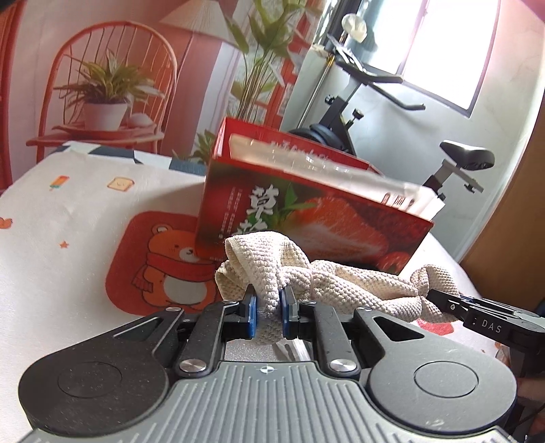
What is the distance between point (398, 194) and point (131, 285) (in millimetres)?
325

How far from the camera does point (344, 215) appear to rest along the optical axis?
0.279 m

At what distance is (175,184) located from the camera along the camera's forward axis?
423 mm

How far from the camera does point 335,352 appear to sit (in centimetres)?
6.6

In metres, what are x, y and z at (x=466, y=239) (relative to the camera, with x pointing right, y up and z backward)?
(0.974, -0.045, -0.966)

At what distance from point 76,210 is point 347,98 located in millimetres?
1164

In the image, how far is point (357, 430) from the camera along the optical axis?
0.037m

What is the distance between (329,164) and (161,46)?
663mm

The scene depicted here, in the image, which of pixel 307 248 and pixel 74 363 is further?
pixel 307 248

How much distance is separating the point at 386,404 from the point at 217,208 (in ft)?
0.786

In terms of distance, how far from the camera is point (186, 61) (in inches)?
24.97

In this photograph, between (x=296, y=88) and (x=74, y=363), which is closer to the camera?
(x=74, y=363)

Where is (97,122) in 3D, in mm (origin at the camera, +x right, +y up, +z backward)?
(-498, 316, -575)

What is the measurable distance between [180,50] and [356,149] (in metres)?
1.093

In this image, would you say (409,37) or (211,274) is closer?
(211,274)

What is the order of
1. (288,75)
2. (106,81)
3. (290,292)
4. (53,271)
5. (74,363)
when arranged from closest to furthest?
(74,363), (290,292), (53,271), (106,81), (288,75)

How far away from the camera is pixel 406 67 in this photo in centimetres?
114.4

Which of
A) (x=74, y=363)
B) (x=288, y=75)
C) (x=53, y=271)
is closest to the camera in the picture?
(x=74, y=363)

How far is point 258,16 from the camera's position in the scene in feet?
2.114

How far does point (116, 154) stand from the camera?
45.9 cm

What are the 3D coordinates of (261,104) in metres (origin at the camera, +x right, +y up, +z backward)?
(-0.025, 0.486, -0.905)

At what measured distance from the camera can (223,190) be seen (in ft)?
0.819

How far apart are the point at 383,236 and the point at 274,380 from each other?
0.948 ft
